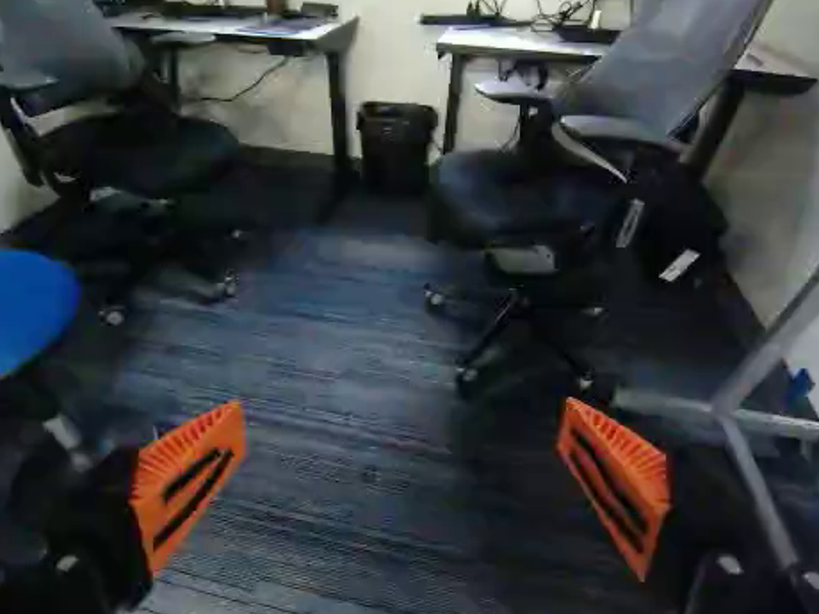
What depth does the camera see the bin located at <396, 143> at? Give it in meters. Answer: 2.050 m
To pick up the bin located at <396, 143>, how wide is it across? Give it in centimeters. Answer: 33.7 cm
